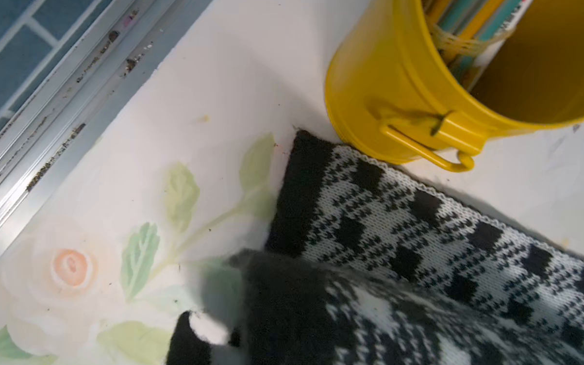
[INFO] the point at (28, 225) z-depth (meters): 0.20
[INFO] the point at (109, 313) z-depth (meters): 0.20
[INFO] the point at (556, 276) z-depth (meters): 0.25
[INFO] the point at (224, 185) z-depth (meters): 0.22
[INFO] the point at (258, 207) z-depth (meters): 0.22
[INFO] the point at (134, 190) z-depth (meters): 0.21
